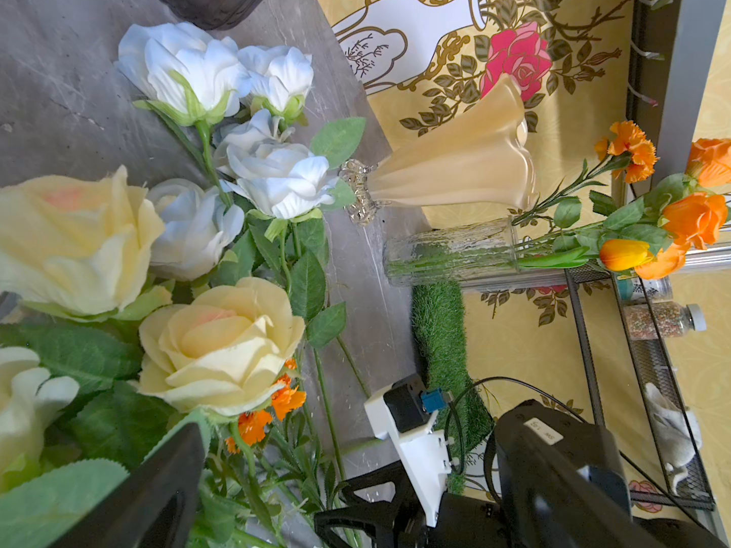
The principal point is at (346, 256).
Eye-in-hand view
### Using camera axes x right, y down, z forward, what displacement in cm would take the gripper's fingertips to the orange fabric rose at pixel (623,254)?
(29.6, -4.7, 27.3)

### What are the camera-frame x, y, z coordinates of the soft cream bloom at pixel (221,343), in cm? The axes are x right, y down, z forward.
(-5.9, 4.0, 15.6)

